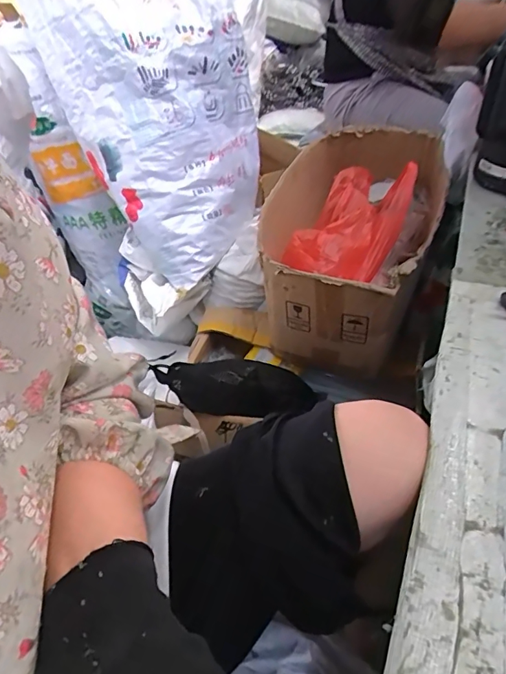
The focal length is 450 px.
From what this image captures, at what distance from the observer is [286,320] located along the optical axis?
2.481 ft

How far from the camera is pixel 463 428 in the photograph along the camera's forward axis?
1.065 feet

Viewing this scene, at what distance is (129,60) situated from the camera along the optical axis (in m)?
0.825

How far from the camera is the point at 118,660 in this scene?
0.166 metres

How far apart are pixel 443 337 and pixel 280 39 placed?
8.436 ft

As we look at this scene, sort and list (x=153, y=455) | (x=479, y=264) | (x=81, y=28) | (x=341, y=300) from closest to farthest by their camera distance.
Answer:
(x=153, y=455) < (x=479, y=264) < (x=341, y=300) < (x=81, y=28)

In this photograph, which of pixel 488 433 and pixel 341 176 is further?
pixel 341 176

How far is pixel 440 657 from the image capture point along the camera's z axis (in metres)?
0.227

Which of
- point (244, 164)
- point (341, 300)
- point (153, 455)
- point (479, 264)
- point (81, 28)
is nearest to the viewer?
point (153, 455)

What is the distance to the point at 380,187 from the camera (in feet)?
3.152

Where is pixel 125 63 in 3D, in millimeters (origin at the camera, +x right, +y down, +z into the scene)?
(-237, -507, 827)

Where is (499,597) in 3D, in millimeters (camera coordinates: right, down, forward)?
(135, 143, 245)

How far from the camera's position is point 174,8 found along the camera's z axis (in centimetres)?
84.2

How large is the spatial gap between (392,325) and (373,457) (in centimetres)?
40.9

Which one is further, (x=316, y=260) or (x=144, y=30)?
(x=144, y=30)

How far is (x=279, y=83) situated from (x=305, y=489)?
2.302 m

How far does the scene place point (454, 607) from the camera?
0.242 meters

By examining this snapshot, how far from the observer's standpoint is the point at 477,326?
40.5 centimetres

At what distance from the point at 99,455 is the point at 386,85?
1404mm

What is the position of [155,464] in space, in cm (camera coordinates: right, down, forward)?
(-6.4, 8.4, 29.5)

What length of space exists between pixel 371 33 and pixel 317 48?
1016 millimetres

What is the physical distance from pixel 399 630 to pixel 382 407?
14.9 centimetres

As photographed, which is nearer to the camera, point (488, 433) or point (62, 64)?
point (488, 433)
